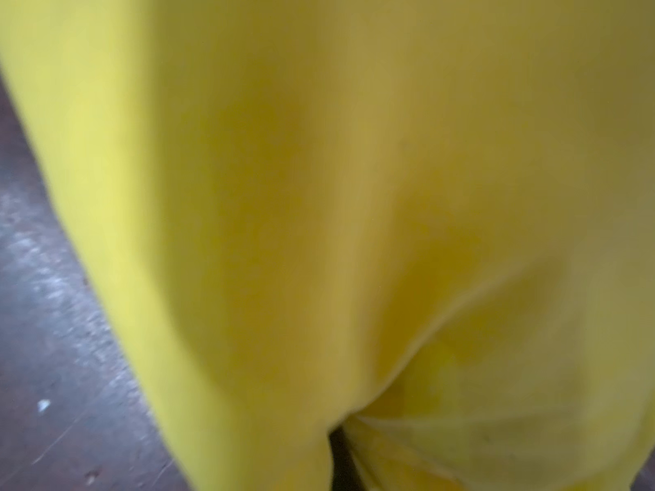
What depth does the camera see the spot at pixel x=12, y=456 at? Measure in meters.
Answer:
0.080 meters.
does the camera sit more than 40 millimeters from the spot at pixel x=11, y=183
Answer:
Yes.
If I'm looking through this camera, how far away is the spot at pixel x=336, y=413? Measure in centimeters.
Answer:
8.2 centimeters.
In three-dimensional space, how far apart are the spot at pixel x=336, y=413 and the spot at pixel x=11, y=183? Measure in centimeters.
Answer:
11.7 centimeters.
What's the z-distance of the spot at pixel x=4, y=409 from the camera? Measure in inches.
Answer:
3.1 inches.
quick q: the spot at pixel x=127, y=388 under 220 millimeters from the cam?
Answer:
Yes.
